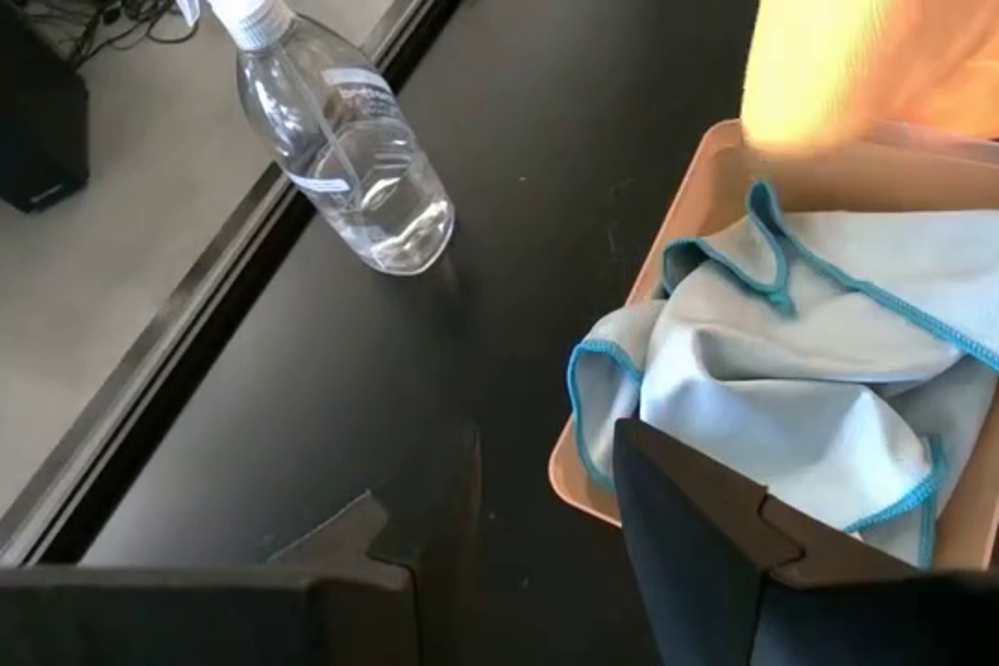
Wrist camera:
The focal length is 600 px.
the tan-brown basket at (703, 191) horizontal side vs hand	right
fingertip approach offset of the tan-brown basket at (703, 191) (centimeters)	29.2
